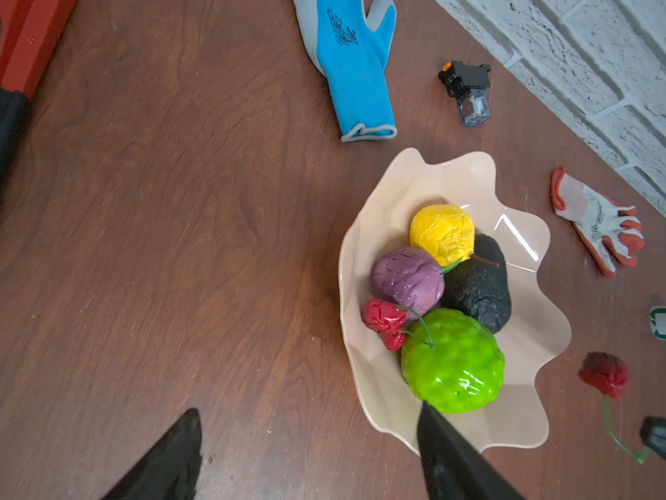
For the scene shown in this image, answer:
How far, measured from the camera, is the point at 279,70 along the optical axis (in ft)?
0.879

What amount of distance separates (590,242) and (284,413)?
518 mm

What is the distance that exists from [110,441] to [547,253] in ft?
1.743

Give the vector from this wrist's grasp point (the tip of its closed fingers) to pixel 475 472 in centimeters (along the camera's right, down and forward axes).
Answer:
(4.1, -0.5, -2.6)

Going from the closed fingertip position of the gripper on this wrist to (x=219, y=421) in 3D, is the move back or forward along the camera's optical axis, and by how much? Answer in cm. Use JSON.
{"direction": "forward", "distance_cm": 10.5}

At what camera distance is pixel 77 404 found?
0.532 feet

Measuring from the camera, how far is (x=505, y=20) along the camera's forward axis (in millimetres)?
439

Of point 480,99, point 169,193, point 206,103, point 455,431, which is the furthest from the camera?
point 480,99

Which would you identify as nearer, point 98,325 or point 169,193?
point 98,325

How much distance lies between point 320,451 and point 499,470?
223mm

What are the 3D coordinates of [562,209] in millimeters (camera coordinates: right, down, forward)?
(341, -56, 451)

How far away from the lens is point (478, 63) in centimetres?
43.4

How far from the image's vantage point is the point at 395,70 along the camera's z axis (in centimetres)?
34.3

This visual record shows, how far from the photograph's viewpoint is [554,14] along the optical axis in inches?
16.80

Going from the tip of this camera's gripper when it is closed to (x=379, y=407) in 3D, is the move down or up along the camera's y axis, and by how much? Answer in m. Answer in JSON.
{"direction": "down", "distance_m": 0.050}

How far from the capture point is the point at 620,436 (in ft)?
1.438

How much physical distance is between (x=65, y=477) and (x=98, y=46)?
0.898ft

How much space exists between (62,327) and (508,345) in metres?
0.380

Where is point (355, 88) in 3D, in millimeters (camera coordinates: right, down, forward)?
(20, -147, 282)

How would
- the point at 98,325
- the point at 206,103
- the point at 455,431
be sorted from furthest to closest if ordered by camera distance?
1. the point at 206,103
2. the point at 98,325
3. the point at 455,431

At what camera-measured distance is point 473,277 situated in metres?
0.266

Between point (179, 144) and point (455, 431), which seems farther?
point (179, 144)

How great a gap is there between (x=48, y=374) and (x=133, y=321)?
52mm

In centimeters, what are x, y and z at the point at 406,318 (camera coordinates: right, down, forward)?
(5.5, 4.9, 21.9)

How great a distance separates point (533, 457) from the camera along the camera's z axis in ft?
1.137

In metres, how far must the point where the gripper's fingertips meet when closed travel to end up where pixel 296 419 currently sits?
0.153
